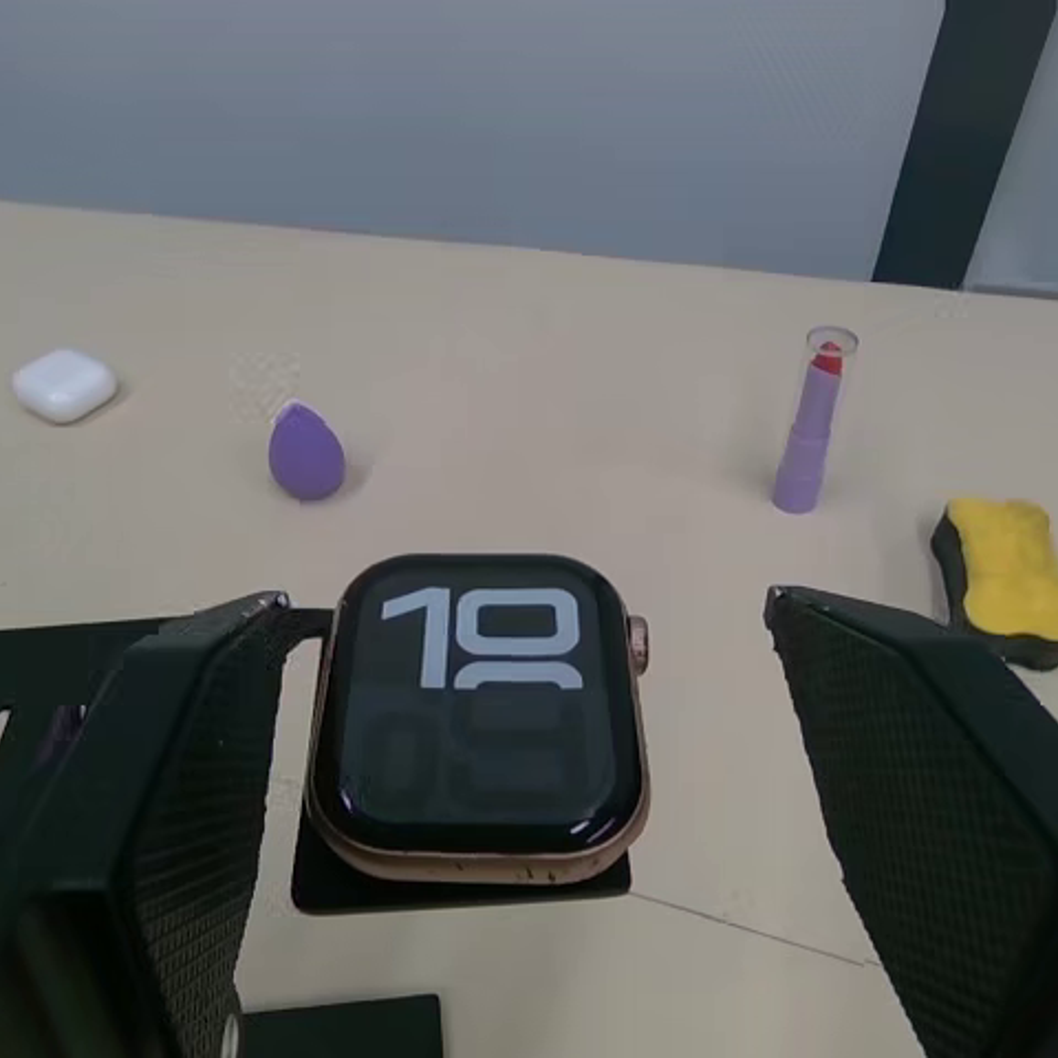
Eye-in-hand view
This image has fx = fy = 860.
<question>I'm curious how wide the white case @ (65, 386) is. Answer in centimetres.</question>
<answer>5.2 centimetres</answer>
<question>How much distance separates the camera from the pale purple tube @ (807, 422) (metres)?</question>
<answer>0.354 metres</answer>
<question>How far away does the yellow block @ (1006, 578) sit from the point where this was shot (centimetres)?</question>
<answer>32.0 centimetres</answer>
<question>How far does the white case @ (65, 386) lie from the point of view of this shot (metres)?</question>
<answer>0.478 metres</answer>
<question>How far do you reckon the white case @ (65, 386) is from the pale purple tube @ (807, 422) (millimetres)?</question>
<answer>386 millimetres</answer>
